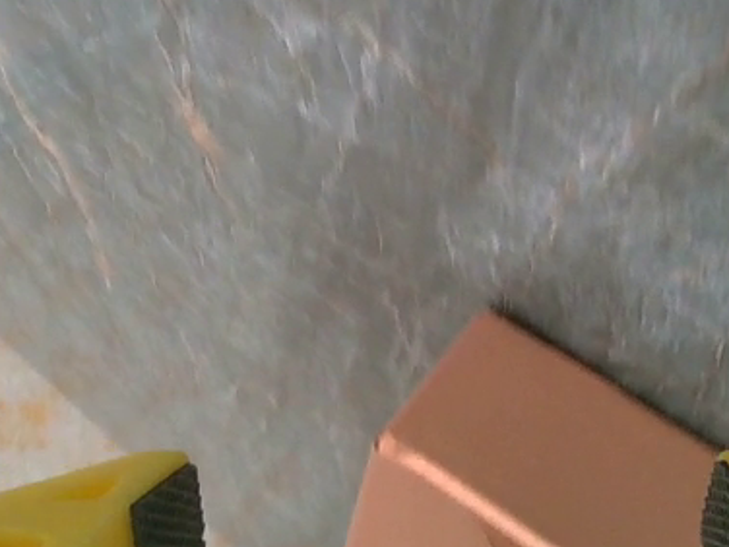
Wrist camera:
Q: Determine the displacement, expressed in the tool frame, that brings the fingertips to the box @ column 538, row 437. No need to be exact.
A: Right by 2 centimetres, then down by 4 centimetres, then forward by 5 centimetres
